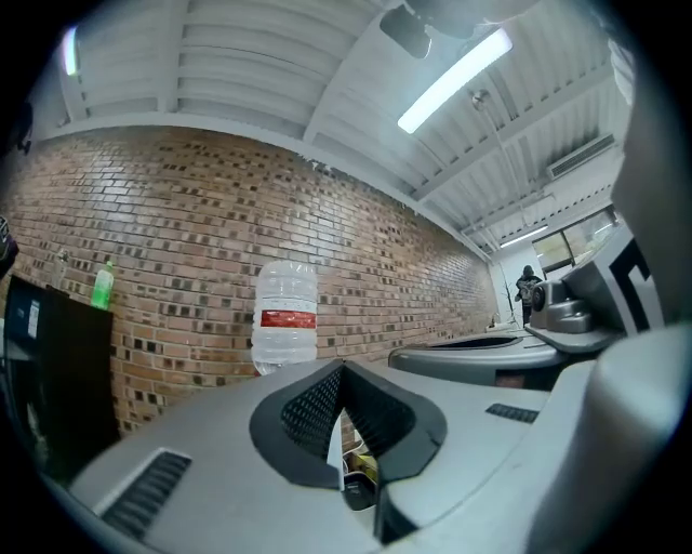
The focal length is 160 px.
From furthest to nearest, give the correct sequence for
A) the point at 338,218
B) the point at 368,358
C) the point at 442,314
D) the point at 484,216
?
the point at 484,216
the point at 442,314
the point at 338,218
the point at 368,358

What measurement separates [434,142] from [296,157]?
5.021 ft

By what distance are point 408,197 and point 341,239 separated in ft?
4.631

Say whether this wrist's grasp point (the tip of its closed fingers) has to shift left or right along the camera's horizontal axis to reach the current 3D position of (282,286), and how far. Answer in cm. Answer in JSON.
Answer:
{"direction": "left", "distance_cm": 22.4}

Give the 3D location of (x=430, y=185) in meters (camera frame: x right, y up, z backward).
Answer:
(1.150, 1.204, -1.926)

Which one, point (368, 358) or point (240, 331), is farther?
point (368, 358)

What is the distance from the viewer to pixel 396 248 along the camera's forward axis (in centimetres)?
143.9

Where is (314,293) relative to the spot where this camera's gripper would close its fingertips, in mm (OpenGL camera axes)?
(-131, -23, -503)

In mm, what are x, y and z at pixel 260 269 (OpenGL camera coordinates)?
(-443, 20, -782)

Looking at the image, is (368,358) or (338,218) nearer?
(368,358)

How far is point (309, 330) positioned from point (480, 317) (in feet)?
9.812

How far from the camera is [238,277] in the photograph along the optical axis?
0.714m

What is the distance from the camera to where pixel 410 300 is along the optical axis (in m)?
1.335

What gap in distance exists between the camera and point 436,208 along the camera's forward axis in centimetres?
238.8

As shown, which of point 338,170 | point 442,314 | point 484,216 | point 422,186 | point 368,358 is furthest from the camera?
point 484,216

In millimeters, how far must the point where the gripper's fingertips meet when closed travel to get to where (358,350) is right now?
929

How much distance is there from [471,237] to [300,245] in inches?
143.04

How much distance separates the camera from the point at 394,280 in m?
1.292

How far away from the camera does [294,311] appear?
0.519 metres

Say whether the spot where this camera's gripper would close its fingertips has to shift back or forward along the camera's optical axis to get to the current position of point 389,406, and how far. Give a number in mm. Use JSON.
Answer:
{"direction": "back", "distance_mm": 49}

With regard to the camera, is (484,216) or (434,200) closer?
(434,200)

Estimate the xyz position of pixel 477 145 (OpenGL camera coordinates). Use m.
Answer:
(1.542, 1.514, -1.310)

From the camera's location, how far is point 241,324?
663mm

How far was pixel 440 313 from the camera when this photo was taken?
1550 mm

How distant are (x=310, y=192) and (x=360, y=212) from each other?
1.468ft

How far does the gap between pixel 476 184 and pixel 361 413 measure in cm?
305.1

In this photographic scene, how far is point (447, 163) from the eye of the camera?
168.2 cm
